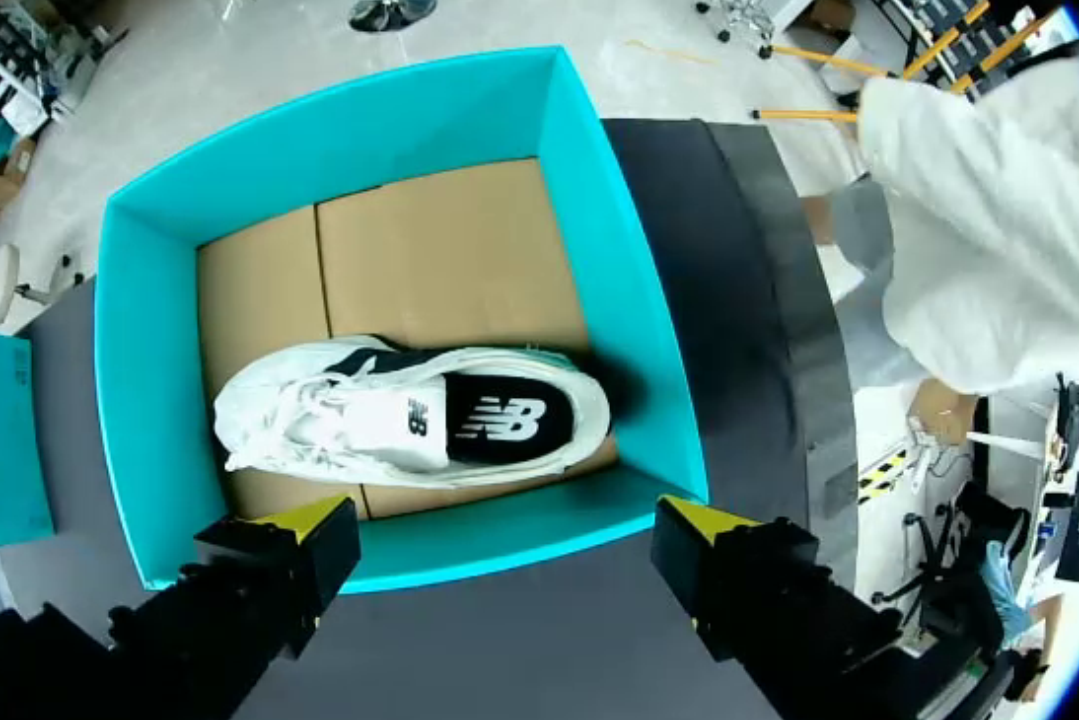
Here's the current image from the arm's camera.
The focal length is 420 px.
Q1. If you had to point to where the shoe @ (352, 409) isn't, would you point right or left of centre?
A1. Right.

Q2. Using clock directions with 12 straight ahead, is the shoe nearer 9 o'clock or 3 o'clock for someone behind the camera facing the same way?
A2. 9 o'clock.

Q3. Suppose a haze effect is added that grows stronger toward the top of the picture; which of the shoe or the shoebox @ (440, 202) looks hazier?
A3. The shoebox.

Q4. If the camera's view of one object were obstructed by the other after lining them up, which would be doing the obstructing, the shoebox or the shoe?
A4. The shoe.

